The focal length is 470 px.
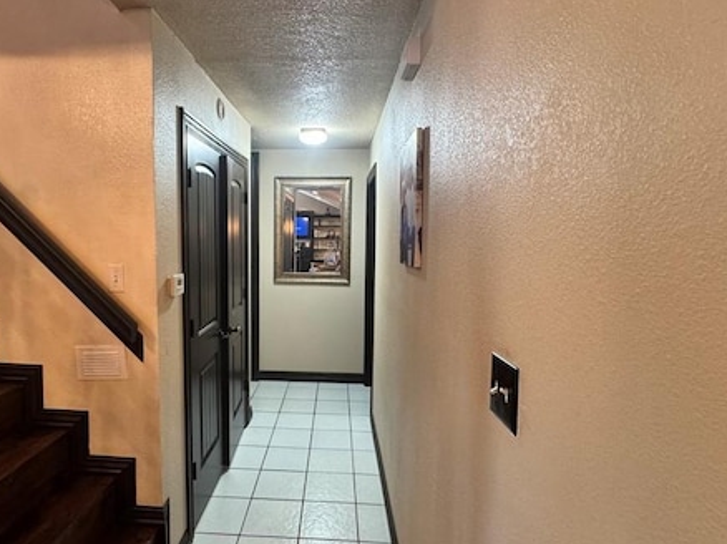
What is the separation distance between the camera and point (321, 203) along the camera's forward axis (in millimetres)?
4655

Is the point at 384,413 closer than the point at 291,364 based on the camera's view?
Yes

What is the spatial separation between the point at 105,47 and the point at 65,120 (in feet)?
1.11

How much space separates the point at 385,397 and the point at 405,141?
162 centimetres

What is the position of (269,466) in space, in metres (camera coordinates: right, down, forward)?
(-0.63, 1.27, 3.05)

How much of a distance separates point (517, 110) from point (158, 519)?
2.07 m

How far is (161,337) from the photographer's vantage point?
193 centimetres

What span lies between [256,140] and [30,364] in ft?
9.49

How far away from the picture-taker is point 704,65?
0.46 m

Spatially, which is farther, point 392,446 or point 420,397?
point 392,446

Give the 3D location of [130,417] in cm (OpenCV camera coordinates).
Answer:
(-100, 62, 191)

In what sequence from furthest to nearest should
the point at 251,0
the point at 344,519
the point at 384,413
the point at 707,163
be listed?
the point at 384,413 > the point at 344,519 > the point at 251,0 > the point at 707,163

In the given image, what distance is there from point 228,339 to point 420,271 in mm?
1768

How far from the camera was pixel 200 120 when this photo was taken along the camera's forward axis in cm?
238

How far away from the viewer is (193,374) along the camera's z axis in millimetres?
2357

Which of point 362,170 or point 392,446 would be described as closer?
point 392,446

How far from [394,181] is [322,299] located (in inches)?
94.1

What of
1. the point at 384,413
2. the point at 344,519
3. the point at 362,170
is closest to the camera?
the point at 344,519

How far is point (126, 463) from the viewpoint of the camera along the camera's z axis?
75.7 inches

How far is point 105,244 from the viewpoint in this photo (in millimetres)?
1846

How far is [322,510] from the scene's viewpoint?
8.61 ft

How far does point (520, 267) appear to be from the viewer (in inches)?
34.4

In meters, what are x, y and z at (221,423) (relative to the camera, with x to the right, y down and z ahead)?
(-0.91, 0.96, 2.92)
